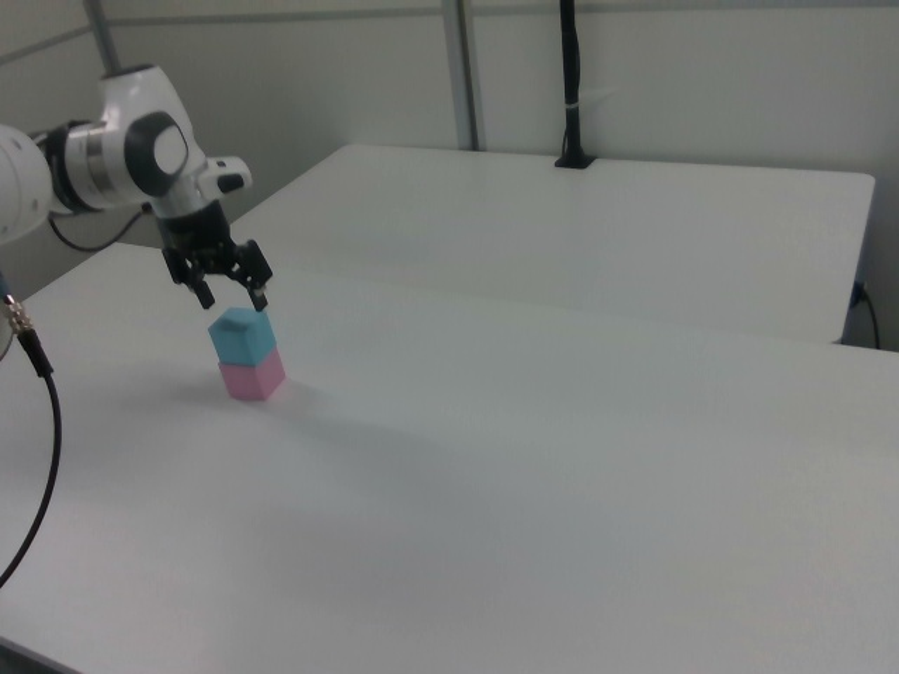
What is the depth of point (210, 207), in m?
1.10
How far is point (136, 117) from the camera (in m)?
0.95
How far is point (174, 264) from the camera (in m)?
1.17
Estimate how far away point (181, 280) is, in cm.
118.7
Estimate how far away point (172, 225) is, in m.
1.09
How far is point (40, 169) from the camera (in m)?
0.75
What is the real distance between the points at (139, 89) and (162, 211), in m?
0.16
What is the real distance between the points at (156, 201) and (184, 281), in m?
0.16
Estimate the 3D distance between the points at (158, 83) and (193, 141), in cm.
8.5
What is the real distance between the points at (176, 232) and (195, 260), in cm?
5.7
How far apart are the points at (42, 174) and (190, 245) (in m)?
0.35
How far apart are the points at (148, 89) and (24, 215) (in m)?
0.31
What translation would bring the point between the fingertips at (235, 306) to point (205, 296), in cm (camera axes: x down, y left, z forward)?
-1.4, 4.3, 0.7
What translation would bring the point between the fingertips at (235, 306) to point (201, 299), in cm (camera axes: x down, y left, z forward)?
-1.0, 4.8, 0.0
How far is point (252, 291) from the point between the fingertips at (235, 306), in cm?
6.1
